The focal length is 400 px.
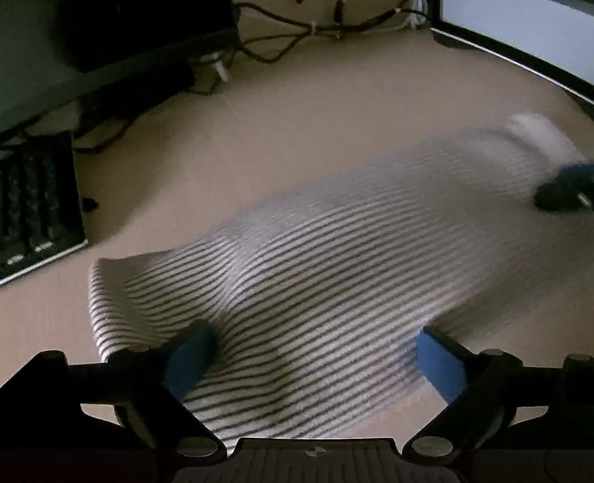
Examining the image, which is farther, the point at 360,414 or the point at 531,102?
the point at 531,102

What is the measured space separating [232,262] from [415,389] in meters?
0.090

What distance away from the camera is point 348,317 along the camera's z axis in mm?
148

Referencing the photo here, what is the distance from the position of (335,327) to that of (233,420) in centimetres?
5.1

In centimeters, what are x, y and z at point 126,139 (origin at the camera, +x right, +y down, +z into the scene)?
(-18.6, -10.9, 39.9)

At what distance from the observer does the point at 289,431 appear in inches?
5.14

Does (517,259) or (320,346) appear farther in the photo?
(517,259)

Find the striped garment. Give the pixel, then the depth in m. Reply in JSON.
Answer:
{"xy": [312, 267], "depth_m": 0.161}

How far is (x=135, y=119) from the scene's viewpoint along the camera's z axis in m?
0.431

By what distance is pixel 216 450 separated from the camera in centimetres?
6.3

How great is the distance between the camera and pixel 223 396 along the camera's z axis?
0.133 m

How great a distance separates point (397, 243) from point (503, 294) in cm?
5.4

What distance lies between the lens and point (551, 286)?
0.584 feet

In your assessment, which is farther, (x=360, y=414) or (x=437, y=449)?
(x=360, y=414)

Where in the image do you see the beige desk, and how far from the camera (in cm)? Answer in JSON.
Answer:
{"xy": [312, 107], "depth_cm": 40.4}

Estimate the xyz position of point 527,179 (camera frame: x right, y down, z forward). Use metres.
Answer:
(0.136, -0.037, 0.208)

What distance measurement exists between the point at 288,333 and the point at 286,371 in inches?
0.56

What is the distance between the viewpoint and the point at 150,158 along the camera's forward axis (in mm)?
365

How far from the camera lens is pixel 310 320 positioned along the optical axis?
147mm
